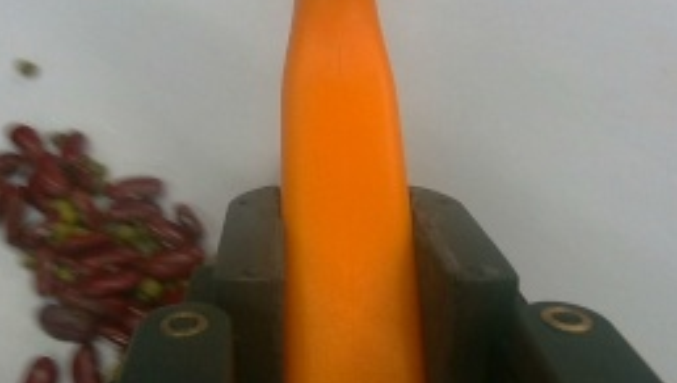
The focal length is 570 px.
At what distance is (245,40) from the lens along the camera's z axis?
0.19 meters

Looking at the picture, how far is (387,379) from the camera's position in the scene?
0.09 metres

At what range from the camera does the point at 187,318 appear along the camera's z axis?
2.93 inches

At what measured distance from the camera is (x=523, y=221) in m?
0.18

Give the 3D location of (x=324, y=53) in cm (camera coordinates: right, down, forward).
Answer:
(-0.3, -2.2, 9.3)

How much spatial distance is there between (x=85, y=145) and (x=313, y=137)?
0.11 metres

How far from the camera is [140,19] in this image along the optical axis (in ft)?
0.63

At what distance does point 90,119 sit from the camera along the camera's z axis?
0.17 m

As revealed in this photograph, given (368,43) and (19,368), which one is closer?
(368,43)

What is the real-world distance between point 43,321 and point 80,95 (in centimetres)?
7.2

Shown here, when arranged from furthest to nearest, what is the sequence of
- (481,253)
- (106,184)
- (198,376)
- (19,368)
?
(106,184) → (19,368) → (481,253) → (198,376)

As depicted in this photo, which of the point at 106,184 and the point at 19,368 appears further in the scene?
the point at 106,184

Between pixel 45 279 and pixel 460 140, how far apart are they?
0.434 feet

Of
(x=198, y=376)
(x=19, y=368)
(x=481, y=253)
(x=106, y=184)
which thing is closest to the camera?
(x=198, y=376)

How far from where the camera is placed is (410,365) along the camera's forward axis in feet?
0.28

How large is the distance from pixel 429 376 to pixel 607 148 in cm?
14.0

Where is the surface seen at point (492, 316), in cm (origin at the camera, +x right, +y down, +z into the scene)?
(2.1, 1.7, 7.9)

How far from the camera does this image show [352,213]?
3.58 inches

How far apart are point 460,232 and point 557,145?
117mm

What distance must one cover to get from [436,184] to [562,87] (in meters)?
0.06

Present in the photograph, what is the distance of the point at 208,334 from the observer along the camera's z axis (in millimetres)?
71

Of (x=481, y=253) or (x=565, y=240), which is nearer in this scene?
(x=481, y=253)

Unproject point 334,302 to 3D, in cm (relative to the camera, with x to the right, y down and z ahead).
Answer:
(-0.1, 1.8, 8.8)
